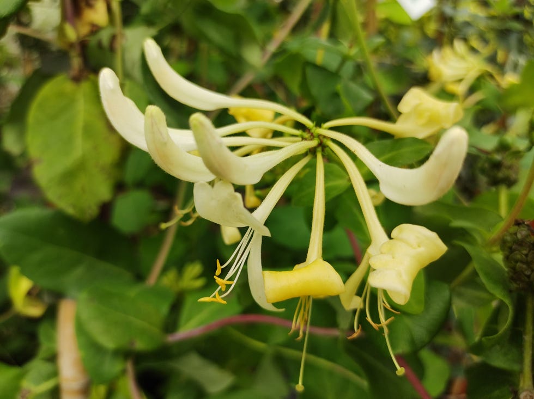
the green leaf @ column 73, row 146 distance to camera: 19.0 centimeters
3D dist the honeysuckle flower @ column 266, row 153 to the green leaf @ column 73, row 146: 8.4 centimeters
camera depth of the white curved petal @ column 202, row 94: 14.6 centimeters
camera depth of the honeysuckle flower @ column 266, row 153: 13.3 centimeters
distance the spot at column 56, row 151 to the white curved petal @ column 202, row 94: 6.7 centimeters
